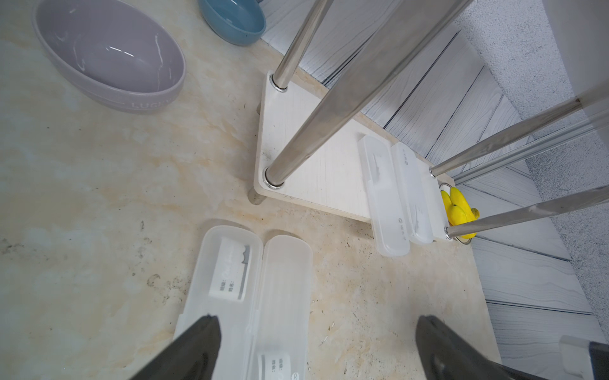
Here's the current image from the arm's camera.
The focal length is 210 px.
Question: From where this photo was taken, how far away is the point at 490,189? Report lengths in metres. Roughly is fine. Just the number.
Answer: 0.78

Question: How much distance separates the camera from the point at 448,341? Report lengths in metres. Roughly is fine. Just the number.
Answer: 0.07

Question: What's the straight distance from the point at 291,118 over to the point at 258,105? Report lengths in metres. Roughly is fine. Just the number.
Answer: 0.09

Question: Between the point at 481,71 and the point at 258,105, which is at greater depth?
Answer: point at 481,71

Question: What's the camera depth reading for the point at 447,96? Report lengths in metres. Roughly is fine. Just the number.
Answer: 0.59

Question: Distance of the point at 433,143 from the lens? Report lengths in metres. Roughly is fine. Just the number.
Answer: 0.74

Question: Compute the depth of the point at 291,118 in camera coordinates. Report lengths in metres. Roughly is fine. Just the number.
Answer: 0.33

